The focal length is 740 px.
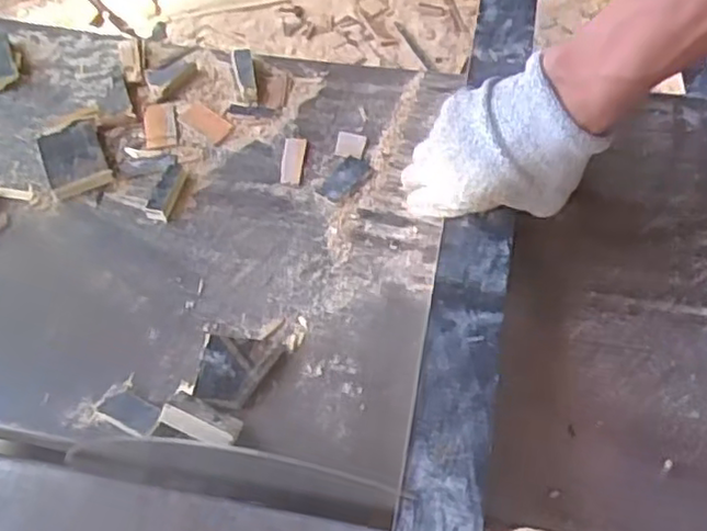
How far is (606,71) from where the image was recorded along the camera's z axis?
40.9cm

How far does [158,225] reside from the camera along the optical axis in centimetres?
57.1

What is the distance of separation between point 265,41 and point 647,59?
1.353m

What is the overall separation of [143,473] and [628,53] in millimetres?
379

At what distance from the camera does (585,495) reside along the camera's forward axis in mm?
454

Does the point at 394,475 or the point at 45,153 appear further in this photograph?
the point at 45,153

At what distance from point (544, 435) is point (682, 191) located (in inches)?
9.24

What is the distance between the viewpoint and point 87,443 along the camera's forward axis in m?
0.481

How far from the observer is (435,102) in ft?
2.078

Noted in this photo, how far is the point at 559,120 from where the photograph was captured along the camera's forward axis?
0.441 meters

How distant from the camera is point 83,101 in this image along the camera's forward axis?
25.12 inches

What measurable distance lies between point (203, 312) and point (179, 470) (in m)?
0.113

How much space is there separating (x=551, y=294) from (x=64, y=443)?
0.347m

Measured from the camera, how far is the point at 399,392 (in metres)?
0.494

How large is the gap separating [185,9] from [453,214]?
1390 mm

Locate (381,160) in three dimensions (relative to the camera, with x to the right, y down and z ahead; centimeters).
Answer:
(2.3, -8.5, 60.2)

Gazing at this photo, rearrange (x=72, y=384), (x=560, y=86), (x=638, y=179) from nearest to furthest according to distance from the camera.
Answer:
(x=560, y=86) < (x=72, y=384) < (x=638, y=179)

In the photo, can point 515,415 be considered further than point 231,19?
No

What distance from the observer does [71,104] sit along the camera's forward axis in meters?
0.637

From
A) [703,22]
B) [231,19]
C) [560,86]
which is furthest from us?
[231,19]

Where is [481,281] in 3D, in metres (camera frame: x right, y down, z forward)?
(0.082, 0.010, 0.474)

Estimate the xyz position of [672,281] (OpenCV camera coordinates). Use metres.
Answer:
(0.231, 0.012, 0.538)

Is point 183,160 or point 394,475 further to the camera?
point 183,160
